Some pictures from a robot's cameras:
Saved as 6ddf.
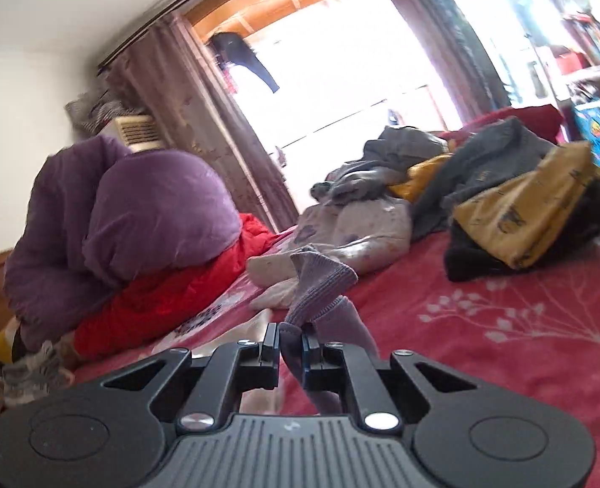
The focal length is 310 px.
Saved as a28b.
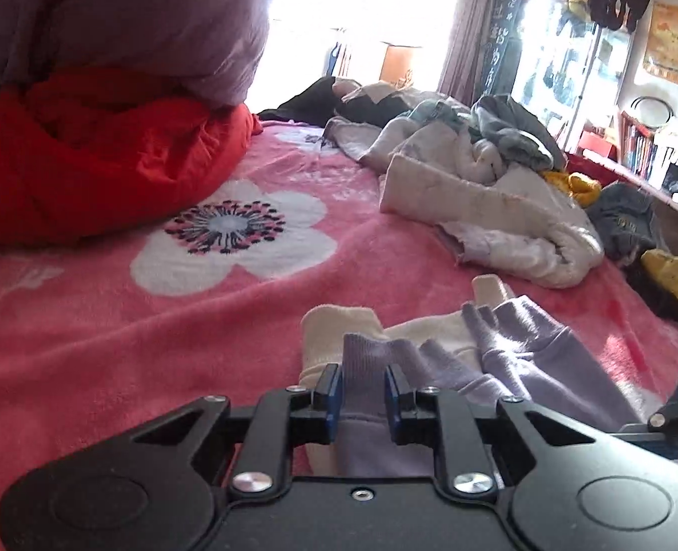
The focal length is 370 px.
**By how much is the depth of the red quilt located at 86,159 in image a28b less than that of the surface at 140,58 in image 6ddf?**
1.82 metres.

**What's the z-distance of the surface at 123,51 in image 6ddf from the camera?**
2.06 metres.

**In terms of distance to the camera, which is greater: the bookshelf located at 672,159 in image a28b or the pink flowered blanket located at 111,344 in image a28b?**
The bookshelf.

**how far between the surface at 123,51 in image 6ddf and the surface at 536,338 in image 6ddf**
3.10 metres.

